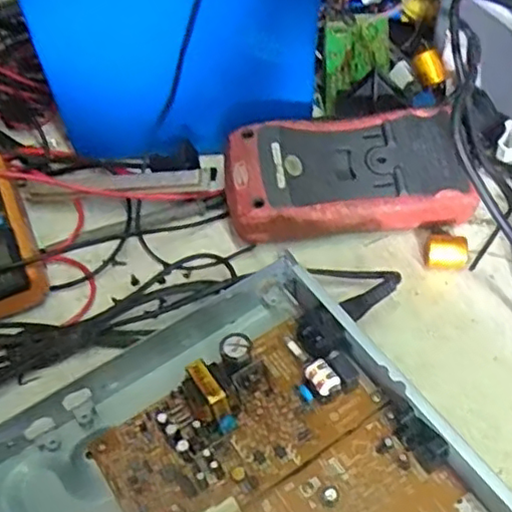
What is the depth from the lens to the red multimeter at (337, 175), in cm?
43.8
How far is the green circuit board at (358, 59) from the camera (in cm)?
51.1
